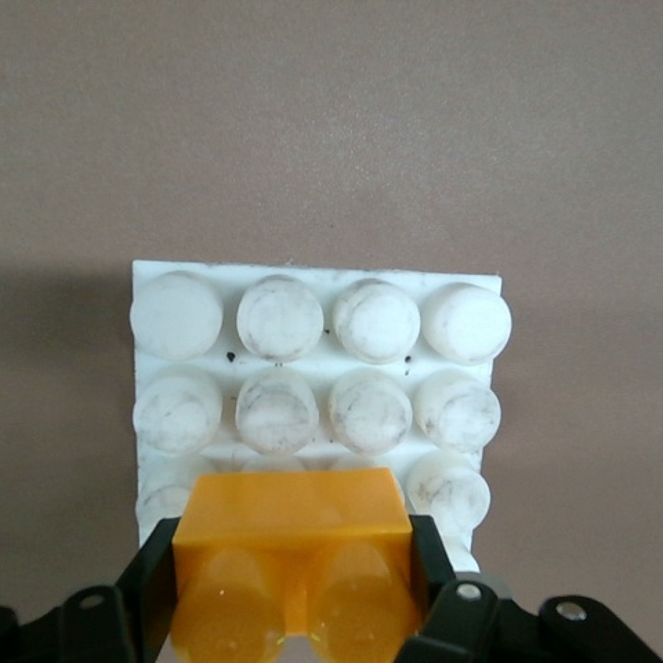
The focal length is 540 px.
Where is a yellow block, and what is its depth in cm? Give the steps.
Location: (296, 539)
Endpoints: (174, 565), (412, 565)
Size in the image = 412 - 174 = 238 px
Actual size ≈ 6.0 cm
Distance from the camera = focal length * actual size / size in the image = 540 * 6.0 / 238 = 13.6 cm
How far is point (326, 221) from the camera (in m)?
0.185
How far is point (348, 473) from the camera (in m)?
0.164
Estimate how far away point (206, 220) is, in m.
0.179
